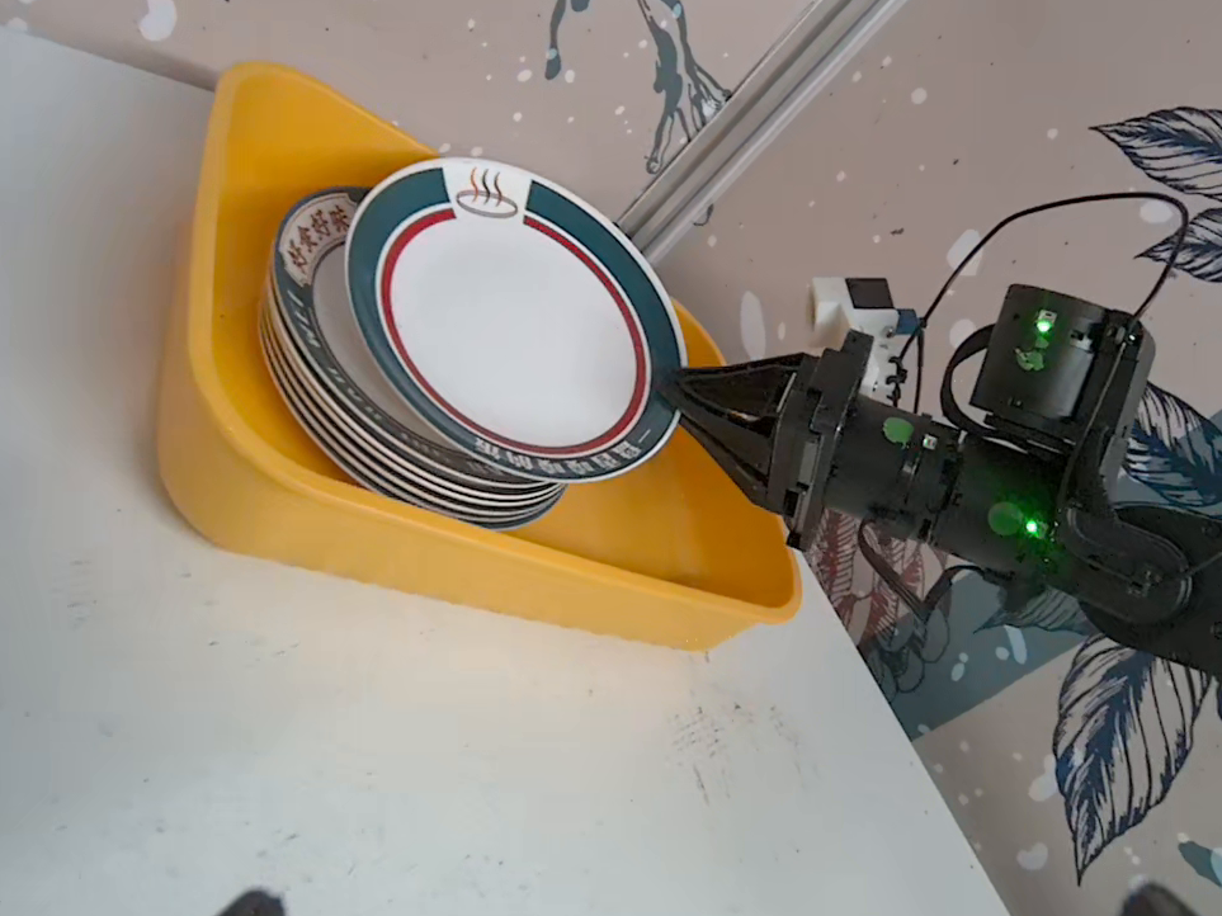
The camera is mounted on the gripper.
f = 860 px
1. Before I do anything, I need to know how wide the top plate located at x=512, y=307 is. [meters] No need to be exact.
0.17
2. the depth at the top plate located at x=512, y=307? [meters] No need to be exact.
0.43
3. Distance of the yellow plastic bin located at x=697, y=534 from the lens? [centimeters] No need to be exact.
57
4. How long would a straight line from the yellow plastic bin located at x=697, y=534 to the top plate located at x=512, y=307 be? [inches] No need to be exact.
8
